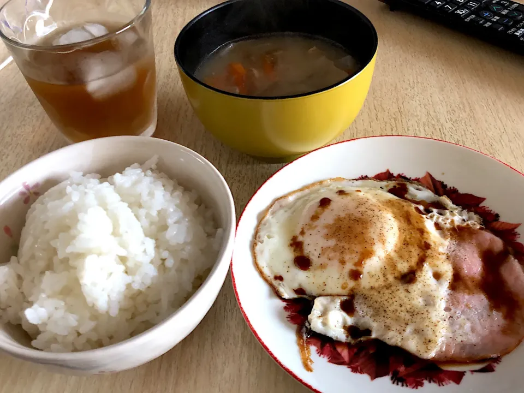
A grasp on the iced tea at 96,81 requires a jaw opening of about 73mm.
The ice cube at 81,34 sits 326mm from the camera.
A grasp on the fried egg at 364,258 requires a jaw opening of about 99mm.
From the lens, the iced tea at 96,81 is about 304mm away.
